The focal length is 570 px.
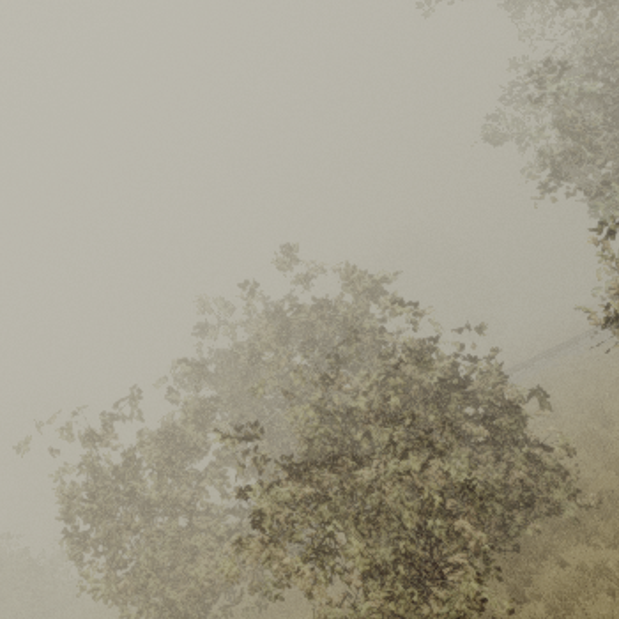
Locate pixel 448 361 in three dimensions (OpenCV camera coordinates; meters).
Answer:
(2.39, 0.87, 10.07)

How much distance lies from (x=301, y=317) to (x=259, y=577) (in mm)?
5706

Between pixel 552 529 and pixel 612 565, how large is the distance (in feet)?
7.67

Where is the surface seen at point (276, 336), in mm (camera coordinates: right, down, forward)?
(-789, 587, 13187)

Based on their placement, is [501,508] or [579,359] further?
[579,359]

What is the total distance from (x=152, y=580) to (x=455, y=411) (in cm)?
628

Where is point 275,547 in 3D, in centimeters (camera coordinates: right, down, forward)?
(-41, 266, 664)

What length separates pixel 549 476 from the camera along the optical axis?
9.25m

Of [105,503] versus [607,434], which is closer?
[105,503]

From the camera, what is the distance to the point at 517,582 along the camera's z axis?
9.37 metres

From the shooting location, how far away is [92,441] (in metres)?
10.7

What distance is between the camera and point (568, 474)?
9.70 meters

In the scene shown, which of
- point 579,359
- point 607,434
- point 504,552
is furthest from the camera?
point 579,359

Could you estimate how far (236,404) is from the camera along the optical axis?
1499 cm

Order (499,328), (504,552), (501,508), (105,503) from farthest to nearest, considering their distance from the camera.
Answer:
(499,328)
(105,503)
(504,552)
(501,508)

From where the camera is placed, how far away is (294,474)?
745 centimetres

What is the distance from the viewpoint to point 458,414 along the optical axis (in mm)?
9321

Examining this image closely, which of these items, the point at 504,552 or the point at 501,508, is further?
the point at 504,552

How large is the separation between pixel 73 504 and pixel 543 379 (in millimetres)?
19942

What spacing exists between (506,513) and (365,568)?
4168 mm

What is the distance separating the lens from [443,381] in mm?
9114

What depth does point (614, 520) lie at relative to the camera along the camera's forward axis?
890 cm
